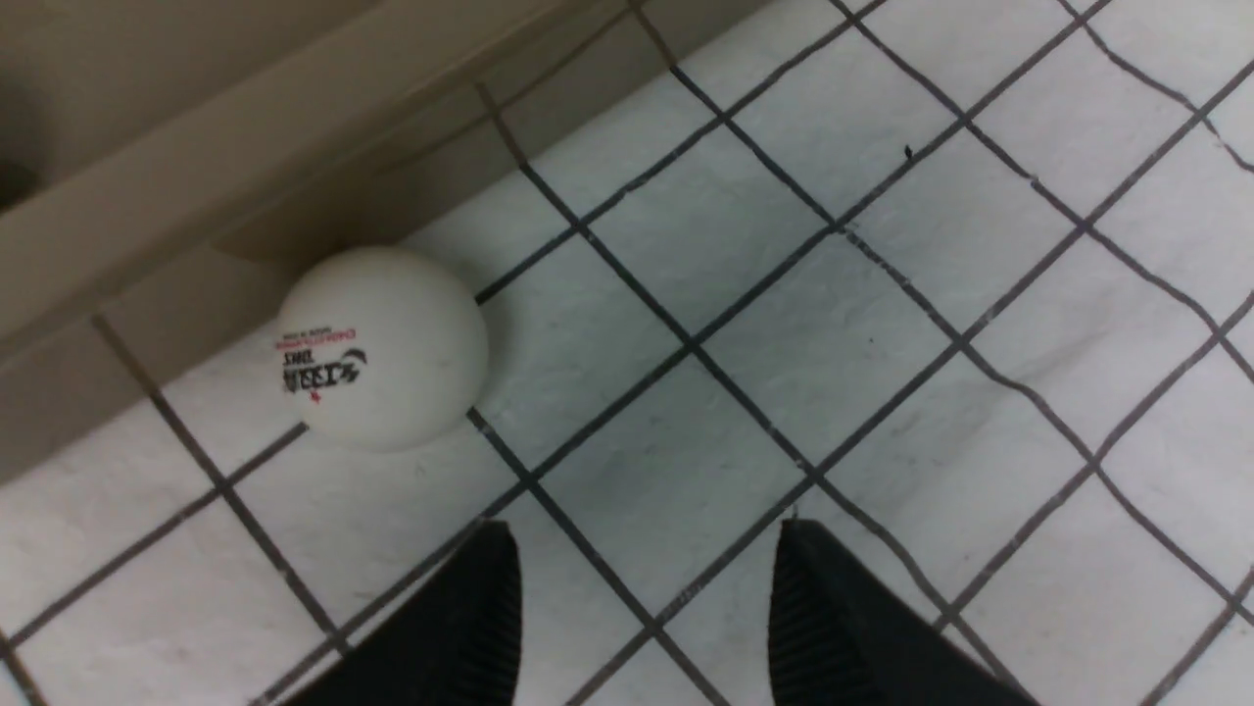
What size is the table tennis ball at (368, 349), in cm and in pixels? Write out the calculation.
Actual size ≈ 3.8 cm
Opposite edges: (277, 349), (487, 349)
Size in the image = 487 − 277 = 210 px
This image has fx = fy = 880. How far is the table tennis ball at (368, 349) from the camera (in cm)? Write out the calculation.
Distance = focal length × actual size ÷ size in the image = 880 × 3.8 ÷ 210 = 15.9 cm
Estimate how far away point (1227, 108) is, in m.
0.236
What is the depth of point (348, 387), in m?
0.157
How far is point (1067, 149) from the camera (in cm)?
22.7
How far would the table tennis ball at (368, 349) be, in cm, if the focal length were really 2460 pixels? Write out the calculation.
Distance = focal length × actual size ÷ size in the image = 2460 × 3.8 ÷ 210 = 44.5 cm
